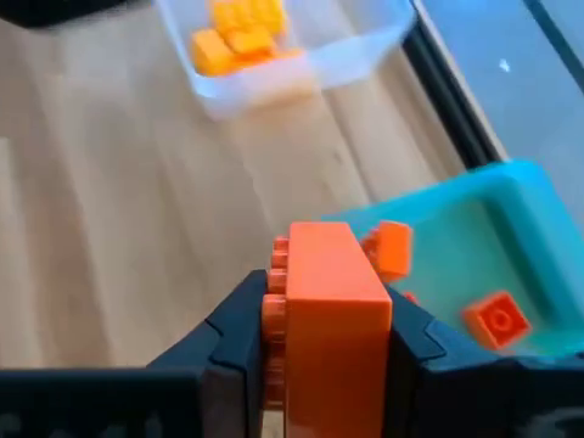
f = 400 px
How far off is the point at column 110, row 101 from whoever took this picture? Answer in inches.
Roughly 12.9 inches

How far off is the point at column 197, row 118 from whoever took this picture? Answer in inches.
Roughly 13.2 inches

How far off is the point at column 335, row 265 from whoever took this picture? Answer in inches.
Roughly 3.6 inches

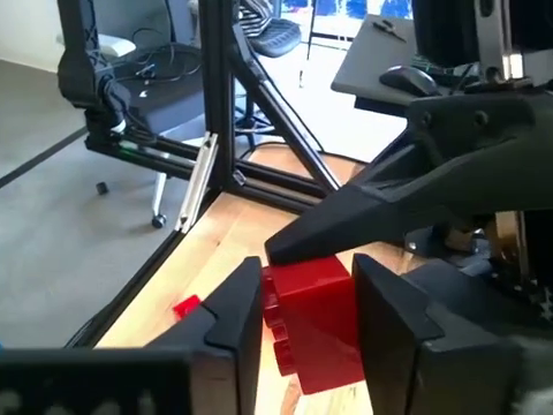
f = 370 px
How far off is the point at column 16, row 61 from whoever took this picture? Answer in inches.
Roughly 118.1 inches

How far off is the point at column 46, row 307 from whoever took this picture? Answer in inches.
Roughly 53.6 inches

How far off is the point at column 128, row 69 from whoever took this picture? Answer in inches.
Roughly 58.7 inches

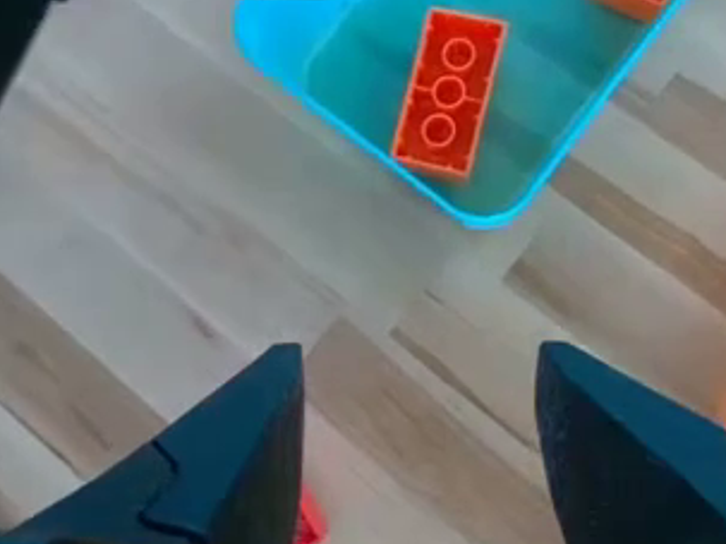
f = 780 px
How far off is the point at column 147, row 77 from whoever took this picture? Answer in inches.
Roughly 13.9 inches

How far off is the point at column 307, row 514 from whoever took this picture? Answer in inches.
Roughly 12.0 inches

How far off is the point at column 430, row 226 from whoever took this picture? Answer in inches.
Roughly 13.0 inches

